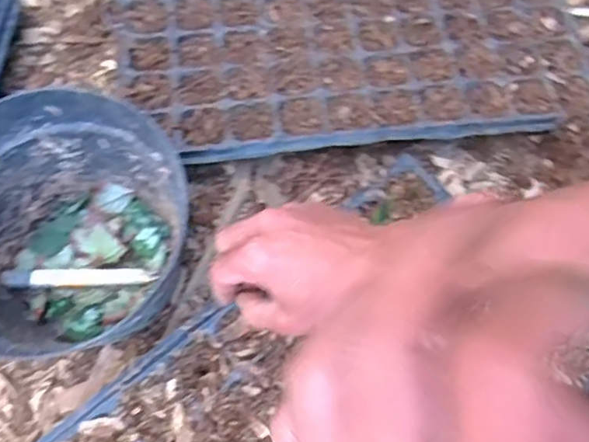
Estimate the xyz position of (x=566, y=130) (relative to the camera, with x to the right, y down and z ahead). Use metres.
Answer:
(0.296, -0.098, 0.655)

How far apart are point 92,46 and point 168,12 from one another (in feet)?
0.354

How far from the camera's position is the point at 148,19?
702mm

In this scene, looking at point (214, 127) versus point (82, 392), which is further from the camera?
point (214, 127)

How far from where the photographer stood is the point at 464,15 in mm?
716

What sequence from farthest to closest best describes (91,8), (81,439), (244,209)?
(91,8)
(244,209)
(81,439)

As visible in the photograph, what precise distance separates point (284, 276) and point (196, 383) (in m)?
0.198

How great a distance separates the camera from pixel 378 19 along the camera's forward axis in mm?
710

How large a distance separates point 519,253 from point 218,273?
196mm

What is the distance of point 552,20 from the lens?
71.2 centimetres

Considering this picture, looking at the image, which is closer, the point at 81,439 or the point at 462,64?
the point at 81,439

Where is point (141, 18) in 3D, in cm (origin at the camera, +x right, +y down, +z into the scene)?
(-17.5, -23.1, 70.1)

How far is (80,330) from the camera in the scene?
583mm

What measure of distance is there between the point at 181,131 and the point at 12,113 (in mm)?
171

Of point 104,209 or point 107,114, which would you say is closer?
point 107,114

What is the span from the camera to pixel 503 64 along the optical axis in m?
0.686

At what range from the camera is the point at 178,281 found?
609mm

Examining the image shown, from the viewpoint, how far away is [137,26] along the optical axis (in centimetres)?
69.8

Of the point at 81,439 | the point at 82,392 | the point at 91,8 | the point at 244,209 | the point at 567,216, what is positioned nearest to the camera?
the point at 567,216

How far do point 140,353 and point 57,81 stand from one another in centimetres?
34.5

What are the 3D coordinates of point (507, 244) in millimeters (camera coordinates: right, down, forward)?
(118, 13, 335)

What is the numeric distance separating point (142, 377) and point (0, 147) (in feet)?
0.776

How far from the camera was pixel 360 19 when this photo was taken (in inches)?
27.92
